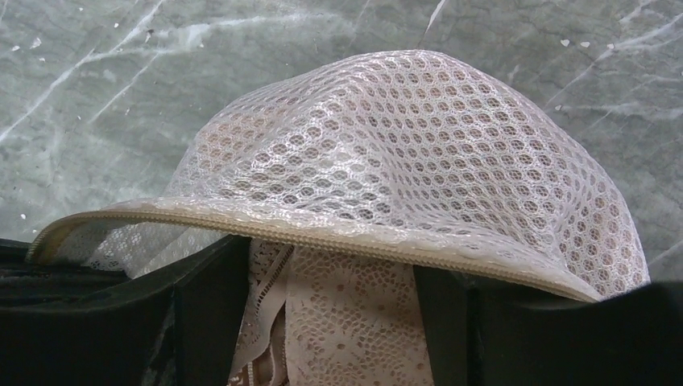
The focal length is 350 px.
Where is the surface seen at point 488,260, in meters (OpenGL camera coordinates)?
(0.031, -0.015, -0.077)

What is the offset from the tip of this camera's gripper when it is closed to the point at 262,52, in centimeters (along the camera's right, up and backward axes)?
(-4.2, 9.7, -4.7)

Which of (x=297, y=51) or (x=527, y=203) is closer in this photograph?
(x=527, y=203)

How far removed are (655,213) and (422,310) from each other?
0.17 m

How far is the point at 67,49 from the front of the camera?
0.661 ft

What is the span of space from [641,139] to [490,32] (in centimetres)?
10.0

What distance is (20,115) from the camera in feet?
0.67

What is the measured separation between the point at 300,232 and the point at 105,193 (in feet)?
0.58

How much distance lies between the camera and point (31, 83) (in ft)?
0.67

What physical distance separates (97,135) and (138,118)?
0.090 ft

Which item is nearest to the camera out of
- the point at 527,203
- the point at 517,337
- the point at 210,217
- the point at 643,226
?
the point at 517,337

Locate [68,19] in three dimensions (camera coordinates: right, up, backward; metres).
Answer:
(-0.162, 0.100, -0.201)

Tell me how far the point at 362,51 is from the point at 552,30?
0.340 ft

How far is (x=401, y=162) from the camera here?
0.11m

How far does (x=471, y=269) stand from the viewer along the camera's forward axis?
0.255ft

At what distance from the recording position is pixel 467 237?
85 mm

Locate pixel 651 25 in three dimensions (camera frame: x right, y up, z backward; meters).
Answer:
(0.163, 0.089, -0.186)

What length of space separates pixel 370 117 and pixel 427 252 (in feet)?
0.16

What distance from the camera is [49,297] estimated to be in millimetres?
87

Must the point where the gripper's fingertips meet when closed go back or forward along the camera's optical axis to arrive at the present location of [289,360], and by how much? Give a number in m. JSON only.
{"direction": "back", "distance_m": 0.034}

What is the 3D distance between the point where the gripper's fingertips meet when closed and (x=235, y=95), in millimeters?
105

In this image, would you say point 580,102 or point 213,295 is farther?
point 580,102

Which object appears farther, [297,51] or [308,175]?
[297,51]

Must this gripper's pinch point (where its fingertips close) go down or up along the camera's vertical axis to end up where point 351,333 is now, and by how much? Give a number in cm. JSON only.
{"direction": "down", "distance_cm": 2.8}

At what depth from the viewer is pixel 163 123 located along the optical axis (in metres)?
0.20

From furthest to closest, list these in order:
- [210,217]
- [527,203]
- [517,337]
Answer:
[527,203], [210,217], [517,337]

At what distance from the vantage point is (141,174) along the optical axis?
0.660 ft
